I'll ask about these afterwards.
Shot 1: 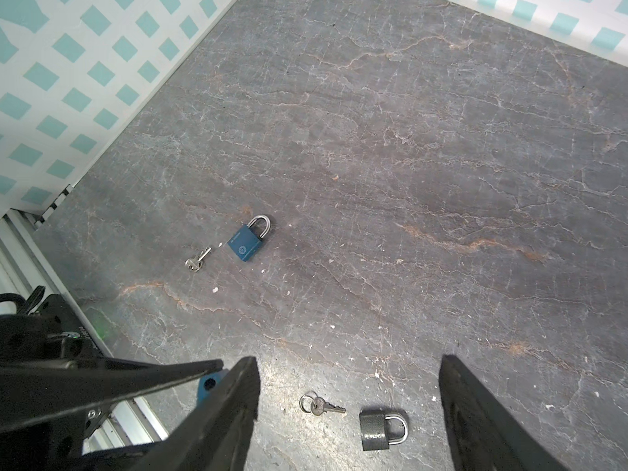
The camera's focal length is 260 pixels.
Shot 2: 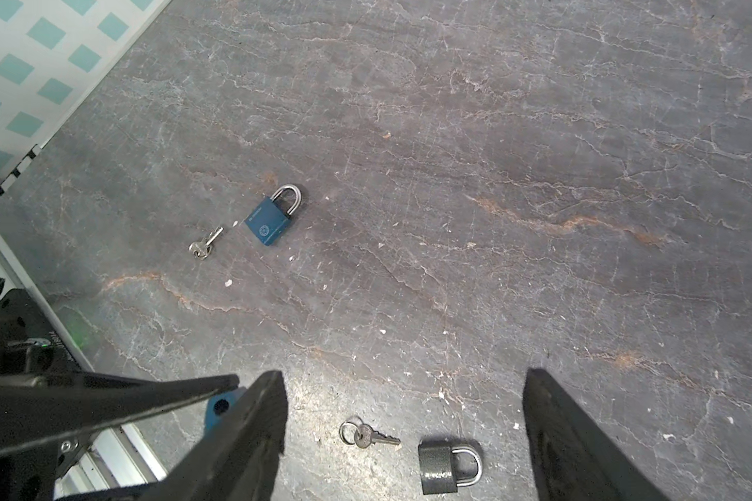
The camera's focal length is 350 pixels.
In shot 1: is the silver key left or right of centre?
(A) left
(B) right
A
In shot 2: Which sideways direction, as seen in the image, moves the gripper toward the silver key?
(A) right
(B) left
B
